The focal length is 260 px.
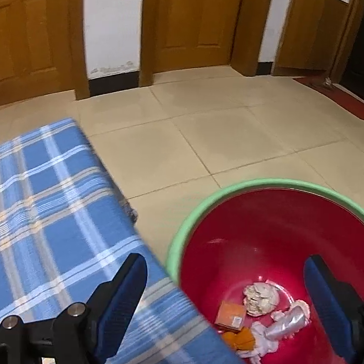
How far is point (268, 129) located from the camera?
1382 mm

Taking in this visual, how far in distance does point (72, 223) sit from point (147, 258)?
0.08 metres

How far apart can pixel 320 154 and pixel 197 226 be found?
1.24 m

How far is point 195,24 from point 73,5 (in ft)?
3.23

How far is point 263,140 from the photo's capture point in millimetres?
1297

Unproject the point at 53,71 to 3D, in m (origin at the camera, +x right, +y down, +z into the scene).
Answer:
(-0.958, -0.779, 1.552)

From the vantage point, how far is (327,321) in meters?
0.07

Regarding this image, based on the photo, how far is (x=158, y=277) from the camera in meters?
0.19

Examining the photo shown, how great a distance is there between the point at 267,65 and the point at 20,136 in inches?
84.11

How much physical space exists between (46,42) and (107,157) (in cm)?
106.6

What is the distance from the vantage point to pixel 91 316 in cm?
6.9

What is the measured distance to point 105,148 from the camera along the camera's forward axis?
1.21 metres

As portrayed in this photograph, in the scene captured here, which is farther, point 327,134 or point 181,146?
point 327,134

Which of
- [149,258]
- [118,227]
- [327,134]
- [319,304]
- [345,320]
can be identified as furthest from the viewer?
[327,134]

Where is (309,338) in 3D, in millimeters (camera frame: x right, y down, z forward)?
(201, 264, 330)

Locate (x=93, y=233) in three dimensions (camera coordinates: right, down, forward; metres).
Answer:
(-0.079, 0.044, 0.214)

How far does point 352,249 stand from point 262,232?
0.433ft

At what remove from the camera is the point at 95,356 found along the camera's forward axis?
0.188ft

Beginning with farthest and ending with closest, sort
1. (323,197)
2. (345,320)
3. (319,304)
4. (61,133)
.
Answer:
(61,133) > (323,197) > (319,304) > (345,320)

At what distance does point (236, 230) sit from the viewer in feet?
1.10

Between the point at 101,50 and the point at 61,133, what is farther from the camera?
the point at 101,50

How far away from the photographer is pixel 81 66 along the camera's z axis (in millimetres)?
1438

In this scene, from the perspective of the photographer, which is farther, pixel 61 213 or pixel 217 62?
pixel 217 62
